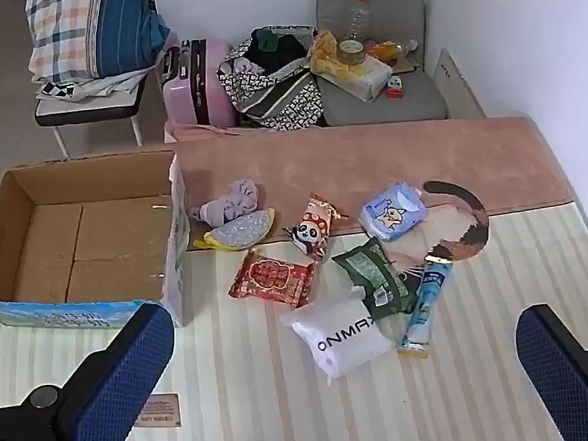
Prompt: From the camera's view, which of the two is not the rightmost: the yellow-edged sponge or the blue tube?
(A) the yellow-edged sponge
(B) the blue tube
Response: (A) the yellow-edged sponge

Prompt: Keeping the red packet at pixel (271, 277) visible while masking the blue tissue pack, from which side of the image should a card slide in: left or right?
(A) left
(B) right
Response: (B) right

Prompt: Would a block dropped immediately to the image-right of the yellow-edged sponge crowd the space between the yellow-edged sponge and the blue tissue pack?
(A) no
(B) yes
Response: (B) yes

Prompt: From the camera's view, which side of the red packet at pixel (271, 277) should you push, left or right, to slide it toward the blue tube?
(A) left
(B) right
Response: (A) left

